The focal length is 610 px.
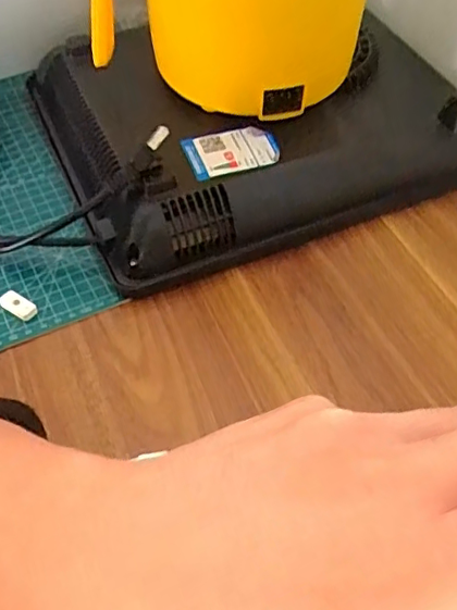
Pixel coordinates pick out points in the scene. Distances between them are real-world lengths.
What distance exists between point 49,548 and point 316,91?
0.388m

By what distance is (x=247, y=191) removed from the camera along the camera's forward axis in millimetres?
435

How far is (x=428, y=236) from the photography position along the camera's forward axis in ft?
1.533

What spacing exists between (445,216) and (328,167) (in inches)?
4.07

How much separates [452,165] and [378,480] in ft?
1.386

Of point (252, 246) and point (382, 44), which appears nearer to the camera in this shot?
point (252, 246)

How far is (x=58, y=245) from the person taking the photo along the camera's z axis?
1.456 ft

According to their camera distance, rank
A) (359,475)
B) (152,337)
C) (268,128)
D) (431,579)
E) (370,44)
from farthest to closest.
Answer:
(370,44) > (268,128) > (152,337) > (359,475) > (431,579)

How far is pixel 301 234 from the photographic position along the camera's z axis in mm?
460

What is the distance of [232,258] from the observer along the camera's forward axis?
1.438ft

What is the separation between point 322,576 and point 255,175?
345 mm

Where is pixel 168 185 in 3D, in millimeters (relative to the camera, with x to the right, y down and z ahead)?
(-41, -81, 417)

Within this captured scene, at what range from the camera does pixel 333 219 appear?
0.464m

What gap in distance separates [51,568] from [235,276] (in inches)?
11.71

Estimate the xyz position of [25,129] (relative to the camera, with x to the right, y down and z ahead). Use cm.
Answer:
(-17.9, -15.5, 54.9)

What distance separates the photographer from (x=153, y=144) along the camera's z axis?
1.328 feet

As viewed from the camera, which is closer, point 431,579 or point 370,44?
point 431,579

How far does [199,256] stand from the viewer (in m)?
0.435

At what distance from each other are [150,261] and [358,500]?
1.047 ft

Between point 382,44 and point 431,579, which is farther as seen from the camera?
point 382,44

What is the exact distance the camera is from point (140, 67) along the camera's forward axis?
1.676 ft

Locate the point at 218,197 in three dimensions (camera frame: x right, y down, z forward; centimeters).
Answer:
(-0.7, -7.5, 42.9)

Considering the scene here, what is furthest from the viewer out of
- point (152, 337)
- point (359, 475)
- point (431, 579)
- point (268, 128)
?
point (268, 128)
